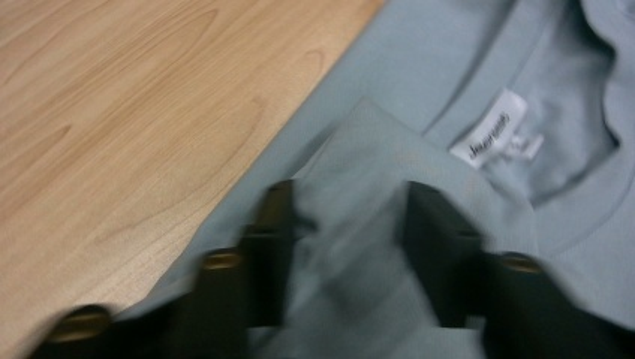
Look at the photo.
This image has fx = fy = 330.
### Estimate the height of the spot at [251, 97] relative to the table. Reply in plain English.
It's 0 mm up.

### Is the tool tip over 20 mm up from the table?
Yep

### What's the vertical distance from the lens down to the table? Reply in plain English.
It's 140 mm up.

